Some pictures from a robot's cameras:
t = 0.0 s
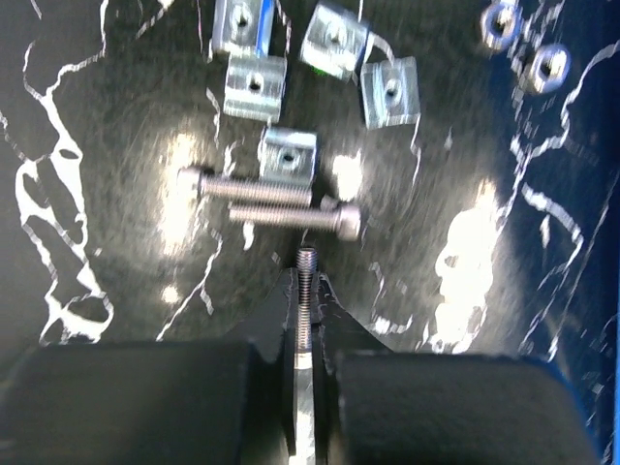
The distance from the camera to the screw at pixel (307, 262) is 0.14 m.
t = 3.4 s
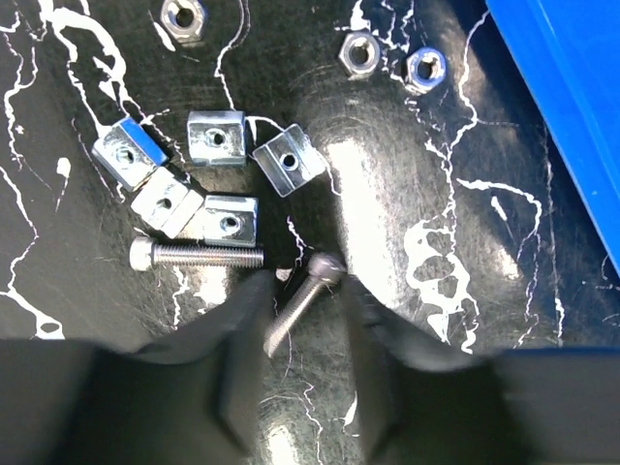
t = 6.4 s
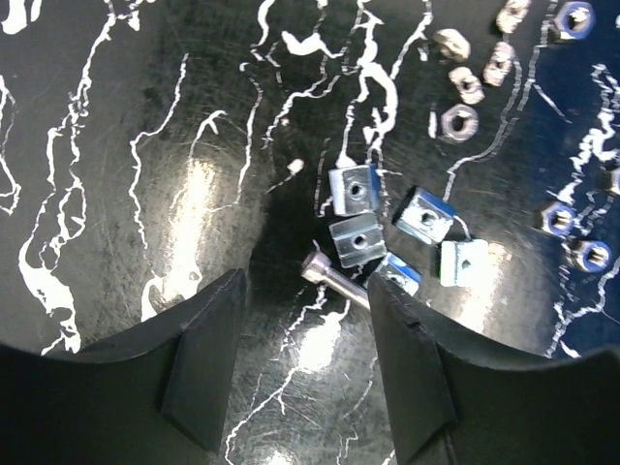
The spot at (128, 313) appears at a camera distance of 0.17 m.
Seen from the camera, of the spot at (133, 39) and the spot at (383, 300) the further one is the spot at (133, 39).
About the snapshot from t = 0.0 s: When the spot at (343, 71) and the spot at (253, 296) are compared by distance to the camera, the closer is the spot at (343, 71).
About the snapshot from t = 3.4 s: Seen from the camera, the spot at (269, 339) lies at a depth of 0.16 m.
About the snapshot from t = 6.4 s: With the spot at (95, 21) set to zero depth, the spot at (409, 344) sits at -0.05 m.
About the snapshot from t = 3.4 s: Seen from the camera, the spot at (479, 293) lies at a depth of 0.16 m.
